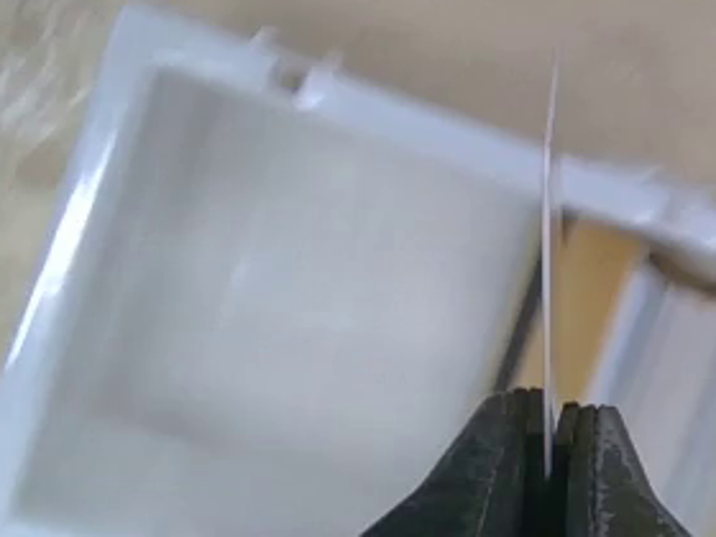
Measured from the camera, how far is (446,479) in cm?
11.0

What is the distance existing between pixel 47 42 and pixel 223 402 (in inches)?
4.25

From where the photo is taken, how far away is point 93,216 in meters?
0.311

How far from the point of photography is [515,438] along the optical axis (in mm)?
123

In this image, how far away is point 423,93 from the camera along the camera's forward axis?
1.034ft

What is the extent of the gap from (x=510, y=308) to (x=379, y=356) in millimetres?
40

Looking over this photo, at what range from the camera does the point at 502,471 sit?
0.110 m

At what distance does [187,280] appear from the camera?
1.060 ft

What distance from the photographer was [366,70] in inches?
12.38

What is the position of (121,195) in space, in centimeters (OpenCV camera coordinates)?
(-6.1, -2.0, 31.6)

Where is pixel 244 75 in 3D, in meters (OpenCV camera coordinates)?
(-0.028, -0.051, 0.302)

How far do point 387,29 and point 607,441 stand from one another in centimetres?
21.2

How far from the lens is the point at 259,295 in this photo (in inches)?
12.75

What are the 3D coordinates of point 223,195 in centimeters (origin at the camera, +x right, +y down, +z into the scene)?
(-3.5, -2.0, 32.0)

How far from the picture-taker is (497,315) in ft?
1.067

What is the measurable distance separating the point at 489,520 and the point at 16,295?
24.8cm
